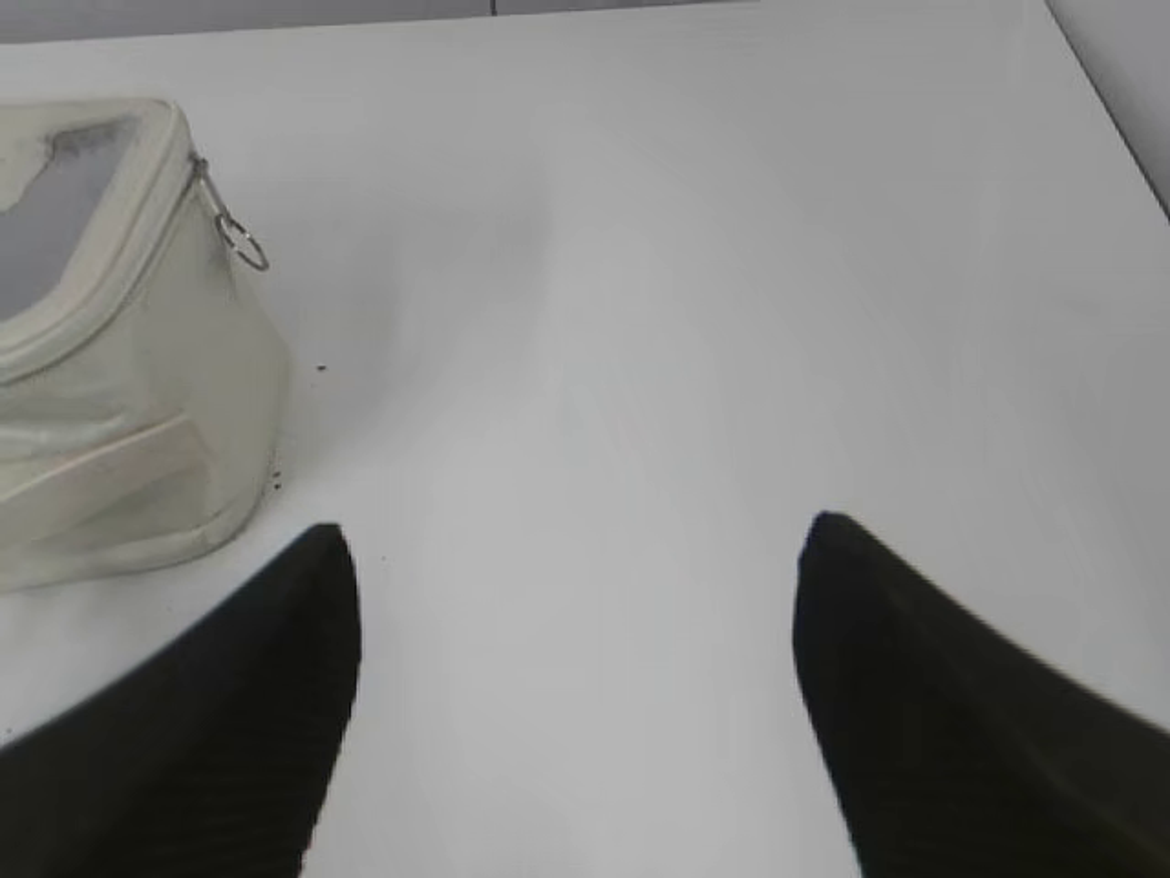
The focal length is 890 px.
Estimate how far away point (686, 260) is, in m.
0.47
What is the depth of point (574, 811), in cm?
31.8
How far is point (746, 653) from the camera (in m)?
0.35
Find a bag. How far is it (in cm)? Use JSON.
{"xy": [119, 401], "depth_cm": 31.5}
